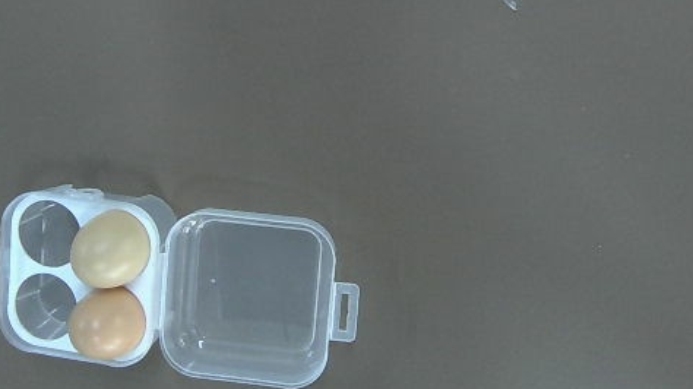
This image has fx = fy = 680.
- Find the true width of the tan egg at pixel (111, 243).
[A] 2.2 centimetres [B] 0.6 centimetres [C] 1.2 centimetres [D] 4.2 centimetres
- D
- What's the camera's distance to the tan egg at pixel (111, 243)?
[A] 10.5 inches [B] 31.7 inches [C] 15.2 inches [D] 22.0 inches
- C
